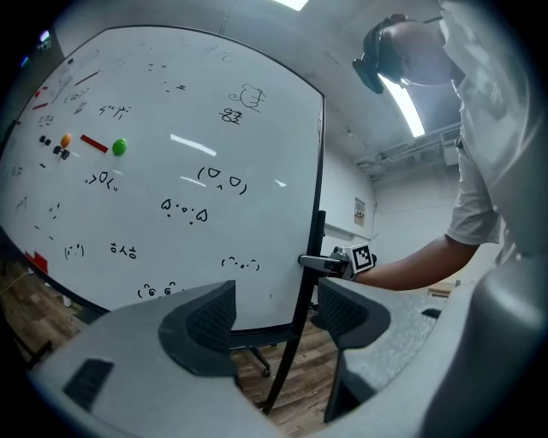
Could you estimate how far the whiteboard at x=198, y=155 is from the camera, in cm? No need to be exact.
approx. 22 centimetres
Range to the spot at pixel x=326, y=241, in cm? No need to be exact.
approx. 216 centimetres
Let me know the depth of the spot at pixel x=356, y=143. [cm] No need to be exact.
approx. 212 centimetres
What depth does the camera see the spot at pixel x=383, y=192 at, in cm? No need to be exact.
approx. 274 centimetres
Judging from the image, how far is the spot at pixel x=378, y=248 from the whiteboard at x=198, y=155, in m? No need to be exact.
approx. 3.57 metres
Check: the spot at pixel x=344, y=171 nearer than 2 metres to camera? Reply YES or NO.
NO
